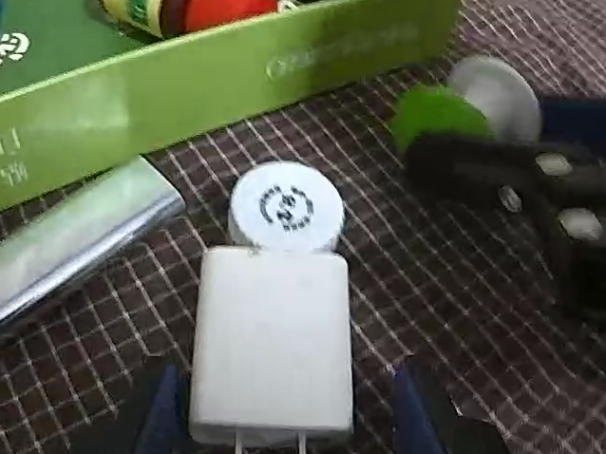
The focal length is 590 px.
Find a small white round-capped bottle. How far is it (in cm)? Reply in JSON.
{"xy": [287, 209], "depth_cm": 13.4}
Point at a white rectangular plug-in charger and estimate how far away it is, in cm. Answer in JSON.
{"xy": [273, 340], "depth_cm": 11.3}
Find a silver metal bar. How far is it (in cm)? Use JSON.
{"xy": [57, 261], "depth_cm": 12.8}
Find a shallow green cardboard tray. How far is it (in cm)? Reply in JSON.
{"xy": [133, 117], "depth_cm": 14.4}
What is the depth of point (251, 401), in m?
0.11
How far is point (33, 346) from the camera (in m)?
0.12
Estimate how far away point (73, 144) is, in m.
0.14
